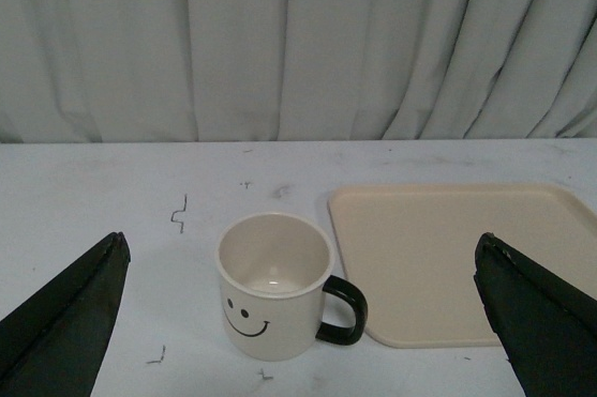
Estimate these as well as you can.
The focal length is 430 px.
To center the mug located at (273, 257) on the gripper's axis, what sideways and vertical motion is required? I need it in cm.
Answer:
Right 1.0 cm, down 22.2 cm
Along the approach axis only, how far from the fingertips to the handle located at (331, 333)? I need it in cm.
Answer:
14.7 cm
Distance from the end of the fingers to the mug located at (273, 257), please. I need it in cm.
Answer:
31.2 cm
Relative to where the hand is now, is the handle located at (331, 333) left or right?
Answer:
Right
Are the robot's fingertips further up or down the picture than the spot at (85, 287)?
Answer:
Up
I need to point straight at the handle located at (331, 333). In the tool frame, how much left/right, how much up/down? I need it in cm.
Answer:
Right 5.5 cm, down 23.7 cm
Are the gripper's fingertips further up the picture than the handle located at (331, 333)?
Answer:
Yes
